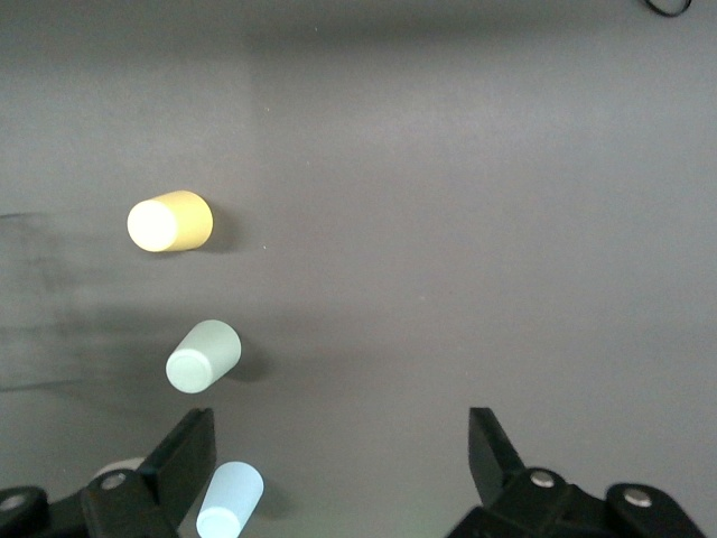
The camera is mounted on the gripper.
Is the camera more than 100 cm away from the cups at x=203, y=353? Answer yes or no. No.
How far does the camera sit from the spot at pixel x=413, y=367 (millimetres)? 594
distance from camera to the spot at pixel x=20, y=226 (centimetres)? 56.5
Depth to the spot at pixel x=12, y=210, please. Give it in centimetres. 56.1
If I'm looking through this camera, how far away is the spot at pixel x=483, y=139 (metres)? 0.533
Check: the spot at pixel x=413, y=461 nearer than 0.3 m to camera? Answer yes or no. No.
